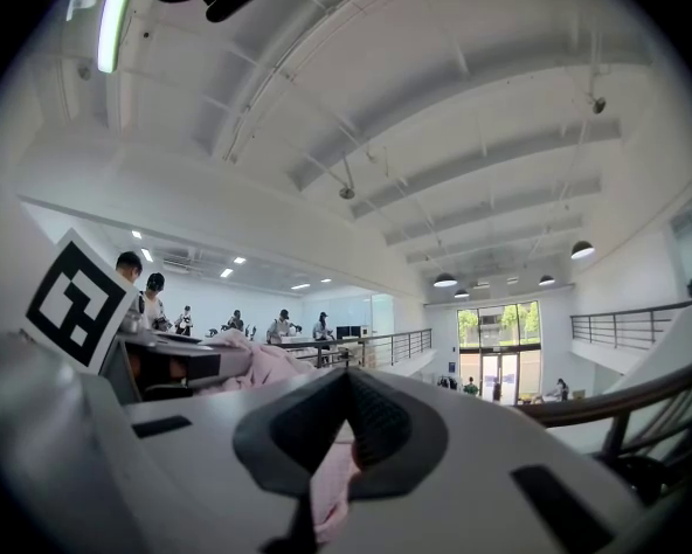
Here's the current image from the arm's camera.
**Identify whichever of the spot at (327, 251) and the spot at (484, 323) lies farther from the camera.**
The spot at (484, 323).

**Which has the larger depth value, the spot at (192, 216) or the spot at (504, 286)?**
The spot at (504, 286).

**At what distance from the camera does the spot at (353, 220) appear?**
380 cm.

**need distance the spot at (229, 299) to the spot at (327, 251)**
412 cm.

**Which lies at the greater depth: the spot at (223, 181) or the spot at (229, 299)?**
The spot at (229, 299).

